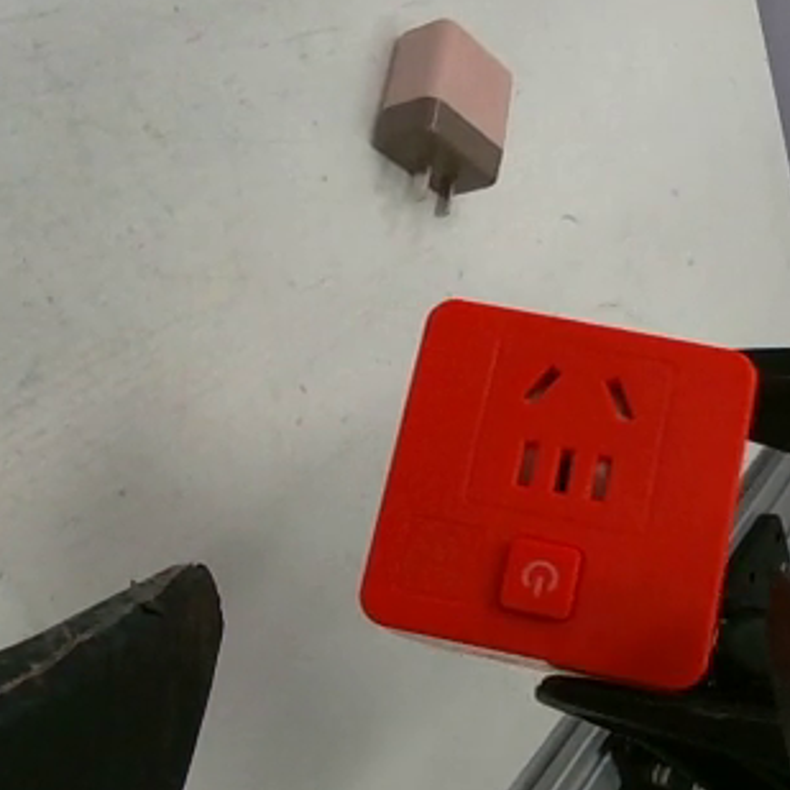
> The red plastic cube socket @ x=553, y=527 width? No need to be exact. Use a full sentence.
The width across the red plastic cube socket @ x=553, y=527 works out to 57 millimetres.
